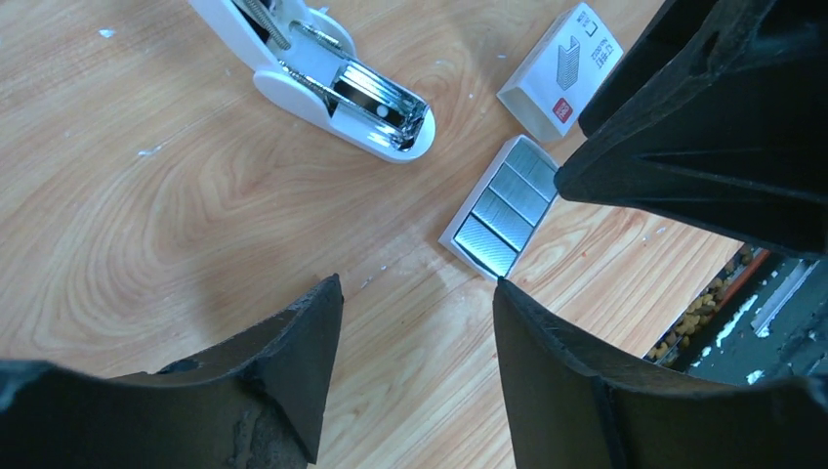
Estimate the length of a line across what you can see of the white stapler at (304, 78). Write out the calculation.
Physical size ≈ 3.4 cm
Opposite edges: (280, 106), (347, 32)
Size in the image = √((347 - 280)² + (106 - 32)²) = 100 px
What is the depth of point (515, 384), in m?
0.114
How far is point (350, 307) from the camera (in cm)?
16.0
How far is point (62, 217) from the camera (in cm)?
13.0
